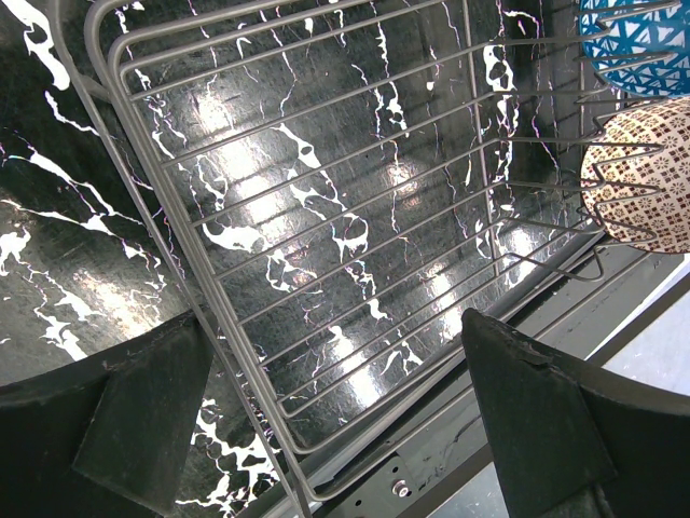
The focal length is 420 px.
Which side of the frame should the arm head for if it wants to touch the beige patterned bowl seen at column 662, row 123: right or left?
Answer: right
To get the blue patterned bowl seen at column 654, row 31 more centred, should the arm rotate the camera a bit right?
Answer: yes
